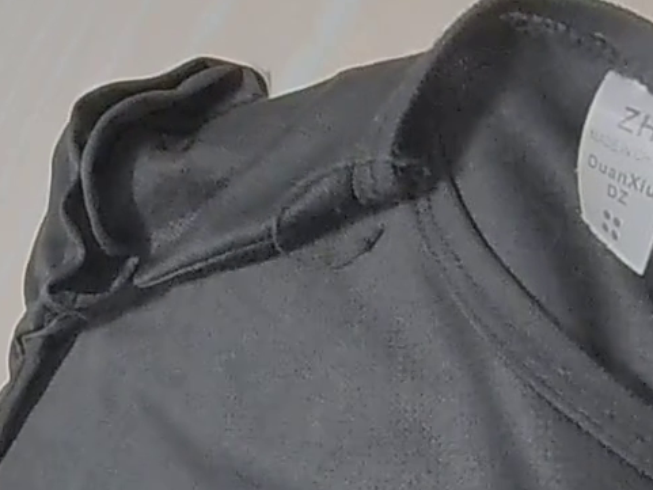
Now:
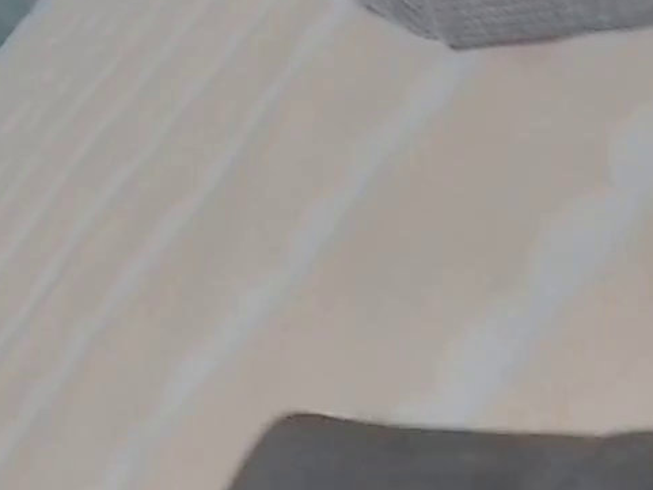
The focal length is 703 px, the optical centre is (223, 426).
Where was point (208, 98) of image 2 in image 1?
out of view
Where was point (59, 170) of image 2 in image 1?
[14, 25]
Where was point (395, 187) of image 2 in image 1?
[155, 5]
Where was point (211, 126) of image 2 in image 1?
out of view
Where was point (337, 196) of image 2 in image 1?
[134, 15]
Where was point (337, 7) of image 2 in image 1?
out of view
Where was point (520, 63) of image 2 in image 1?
out of view
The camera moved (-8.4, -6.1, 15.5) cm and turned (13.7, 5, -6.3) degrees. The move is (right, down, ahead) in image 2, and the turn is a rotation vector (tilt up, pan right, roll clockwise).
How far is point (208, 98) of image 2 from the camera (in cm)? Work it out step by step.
Same point in image 1: out of view, so can't triangulate
Depth ~ 28.0 cm
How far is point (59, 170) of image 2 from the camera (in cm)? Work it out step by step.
Same point in image 1: (14, 25)
Lens distortion: too large to triangulate
Depth ~ 37.9 cm
